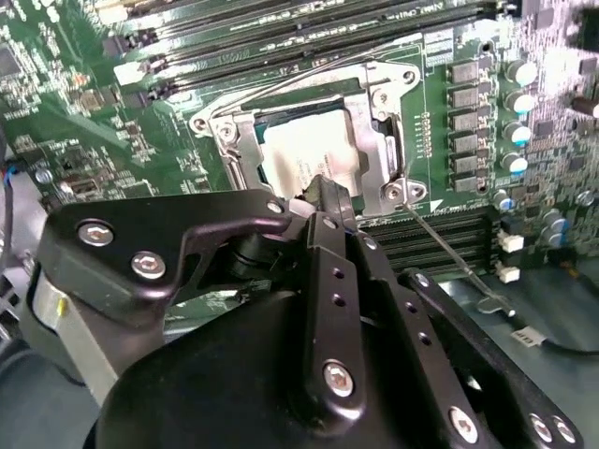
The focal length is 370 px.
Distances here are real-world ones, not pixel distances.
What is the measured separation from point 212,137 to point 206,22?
0.048 m

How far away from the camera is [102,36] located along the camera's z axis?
0.152 metres

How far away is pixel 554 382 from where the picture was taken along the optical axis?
0.159 m

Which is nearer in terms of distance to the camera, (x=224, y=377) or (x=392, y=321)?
(x=224, y=377)

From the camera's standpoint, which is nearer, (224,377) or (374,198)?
(224,377)

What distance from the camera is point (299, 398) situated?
60mm

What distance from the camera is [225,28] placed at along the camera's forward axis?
0.479ft

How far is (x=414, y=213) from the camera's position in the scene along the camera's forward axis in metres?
0.186

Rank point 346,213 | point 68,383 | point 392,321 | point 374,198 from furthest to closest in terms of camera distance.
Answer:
point 68,383, point 374,198, point 346,213, point 392,321

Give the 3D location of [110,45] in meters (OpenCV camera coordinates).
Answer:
(-0.070, -0.066, 0.137)

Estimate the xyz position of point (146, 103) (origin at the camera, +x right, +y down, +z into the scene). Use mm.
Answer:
(-61, -48, 148)

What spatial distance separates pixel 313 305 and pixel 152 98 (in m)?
0.119

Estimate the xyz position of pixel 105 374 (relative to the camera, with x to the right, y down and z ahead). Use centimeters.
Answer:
(-3.3, 2.6, 6.3)

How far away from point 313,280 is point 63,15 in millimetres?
151

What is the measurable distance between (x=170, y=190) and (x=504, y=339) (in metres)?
0.182

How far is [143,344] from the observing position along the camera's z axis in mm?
68

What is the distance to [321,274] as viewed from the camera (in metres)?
0.088

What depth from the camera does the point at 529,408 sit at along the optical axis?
3.19 inches

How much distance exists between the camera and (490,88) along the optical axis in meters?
0.157

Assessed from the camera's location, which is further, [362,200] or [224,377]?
[362,200]

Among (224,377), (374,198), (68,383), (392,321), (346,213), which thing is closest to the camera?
(224,377)

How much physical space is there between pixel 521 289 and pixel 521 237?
3.9 cm

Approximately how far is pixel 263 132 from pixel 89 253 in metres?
0.112
